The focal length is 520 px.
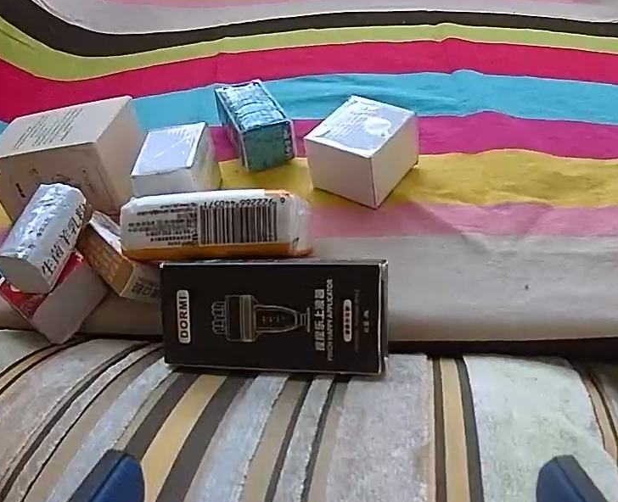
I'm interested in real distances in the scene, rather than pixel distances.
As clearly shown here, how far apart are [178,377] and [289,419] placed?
0.165 feet

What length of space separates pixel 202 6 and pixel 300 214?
44.1 centimetres

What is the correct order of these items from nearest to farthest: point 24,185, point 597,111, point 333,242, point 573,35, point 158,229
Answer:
point 158,229
point 333,242
point 24,185
point 597,111
point 573,35

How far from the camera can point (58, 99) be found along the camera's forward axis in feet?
1.431

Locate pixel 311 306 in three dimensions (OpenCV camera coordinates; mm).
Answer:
(1, 19, 177)

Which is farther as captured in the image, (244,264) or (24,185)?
(24,185)

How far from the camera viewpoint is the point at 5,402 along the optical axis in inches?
6.57

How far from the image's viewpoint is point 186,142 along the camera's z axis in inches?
10.10

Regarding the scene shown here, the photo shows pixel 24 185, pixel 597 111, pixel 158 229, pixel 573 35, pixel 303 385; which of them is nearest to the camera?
pixel 303 385

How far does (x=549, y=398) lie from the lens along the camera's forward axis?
16.7 cm

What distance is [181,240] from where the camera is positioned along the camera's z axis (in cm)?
20.3

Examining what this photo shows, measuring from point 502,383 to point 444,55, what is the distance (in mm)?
291

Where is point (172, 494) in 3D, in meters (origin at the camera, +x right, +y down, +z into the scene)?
(-0.038, 0.064, 0.126)

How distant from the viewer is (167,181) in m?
0.241

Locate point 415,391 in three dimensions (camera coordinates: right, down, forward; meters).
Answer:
(0.035, 0.046, 0.167)

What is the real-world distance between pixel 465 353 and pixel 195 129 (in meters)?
0.173

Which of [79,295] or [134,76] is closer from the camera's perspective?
[79,295]

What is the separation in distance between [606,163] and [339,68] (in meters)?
0.205

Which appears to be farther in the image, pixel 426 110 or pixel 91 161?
pixel 426 110

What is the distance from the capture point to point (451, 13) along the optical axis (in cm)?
45.2

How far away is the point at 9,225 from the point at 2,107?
7.67 inches

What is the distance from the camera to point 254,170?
290mm

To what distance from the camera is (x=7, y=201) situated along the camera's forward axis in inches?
11.51
